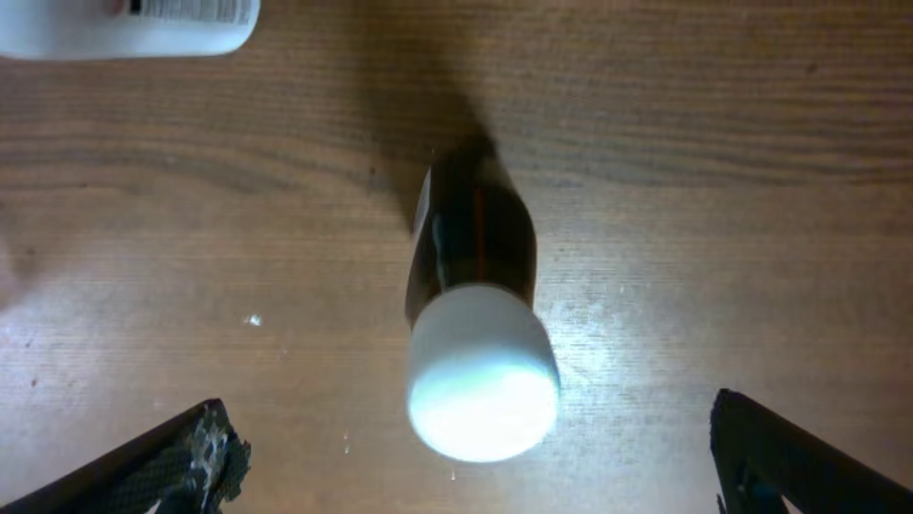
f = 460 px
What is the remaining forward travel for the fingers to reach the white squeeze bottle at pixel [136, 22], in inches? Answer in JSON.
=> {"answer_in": 1.2}
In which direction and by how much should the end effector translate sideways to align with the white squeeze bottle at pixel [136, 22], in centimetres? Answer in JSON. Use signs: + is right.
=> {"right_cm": -6.3}
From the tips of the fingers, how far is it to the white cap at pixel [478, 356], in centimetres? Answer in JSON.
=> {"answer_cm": 2.4}
